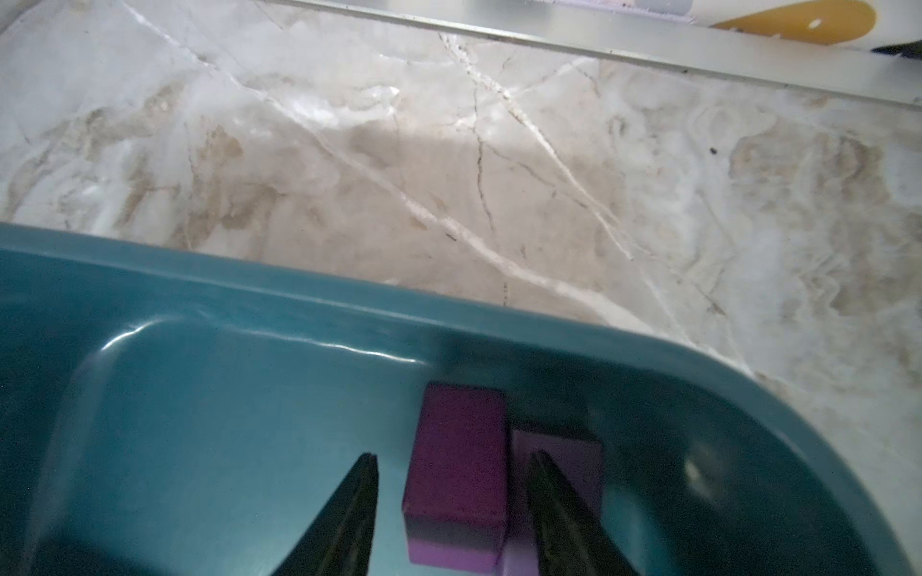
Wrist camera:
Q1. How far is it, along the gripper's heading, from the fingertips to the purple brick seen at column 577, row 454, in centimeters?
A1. 0.7 cm

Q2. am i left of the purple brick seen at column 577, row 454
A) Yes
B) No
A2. A) Yes

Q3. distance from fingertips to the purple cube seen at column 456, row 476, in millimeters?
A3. 2 mm

